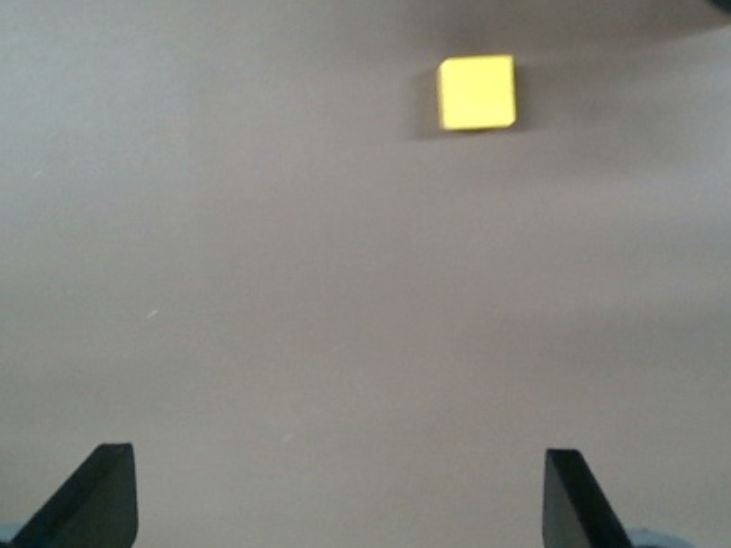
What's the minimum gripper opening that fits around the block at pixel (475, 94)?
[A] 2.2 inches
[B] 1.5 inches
[A]
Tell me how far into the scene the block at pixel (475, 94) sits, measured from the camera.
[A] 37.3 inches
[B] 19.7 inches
[B]
